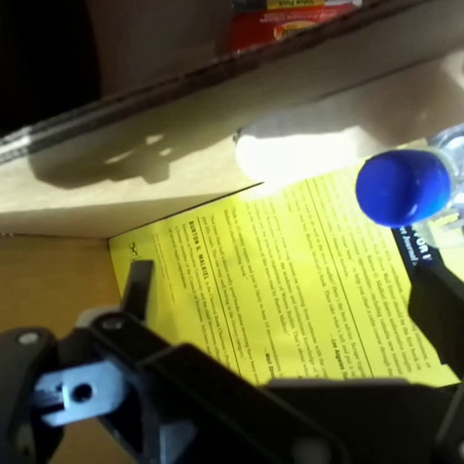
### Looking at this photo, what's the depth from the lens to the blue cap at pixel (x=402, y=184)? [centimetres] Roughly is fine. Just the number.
17

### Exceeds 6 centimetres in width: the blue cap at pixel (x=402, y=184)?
no

